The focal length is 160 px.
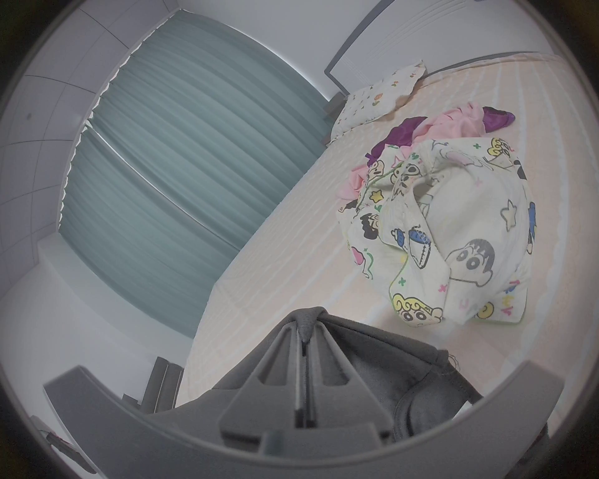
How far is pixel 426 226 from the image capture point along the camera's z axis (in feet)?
0.364

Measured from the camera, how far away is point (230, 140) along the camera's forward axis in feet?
3.875

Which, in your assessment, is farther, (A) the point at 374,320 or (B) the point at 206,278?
(B) the point at 206,278

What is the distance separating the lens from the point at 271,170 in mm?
1367

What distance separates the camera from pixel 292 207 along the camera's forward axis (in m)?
0.792

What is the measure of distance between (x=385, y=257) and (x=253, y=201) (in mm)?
1411

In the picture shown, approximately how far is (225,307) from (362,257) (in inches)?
27.26

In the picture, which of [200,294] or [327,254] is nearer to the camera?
[327,254]

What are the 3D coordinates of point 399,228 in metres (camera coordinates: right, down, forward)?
(0.092, -0.011, 0.133)

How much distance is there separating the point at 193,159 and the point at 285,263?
1.357 m

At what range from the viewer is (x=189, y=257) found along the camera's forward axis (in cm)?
148.2

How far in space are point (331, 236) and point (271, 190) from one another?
47.13 inches

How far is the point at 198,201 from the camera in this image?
1.306m

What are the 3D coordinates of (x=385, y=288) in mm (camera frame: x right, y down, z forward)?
(90, 51, 153)

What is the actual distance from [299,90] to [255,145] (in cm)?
66.9

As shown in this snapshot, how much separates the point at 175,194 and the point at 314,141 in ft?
4.493

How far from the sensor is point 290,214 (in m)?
0.745

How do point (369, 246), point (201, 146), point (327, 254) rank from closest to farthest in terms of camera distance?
point (369, 246) < point (327, 254) < point (201, 146)

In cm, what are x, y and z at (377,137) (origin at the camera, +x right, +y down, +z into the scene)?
(27.4, -36.1, 47.8)

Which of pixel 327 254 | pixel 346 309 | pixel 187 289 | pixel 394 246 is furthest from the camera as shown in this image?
pixel 187 289

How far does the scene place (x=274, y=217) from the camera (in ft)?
3.192

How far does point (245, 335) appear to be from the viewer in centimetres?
38.3

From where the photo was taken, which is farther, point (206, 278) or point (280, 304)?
point (206, 278)
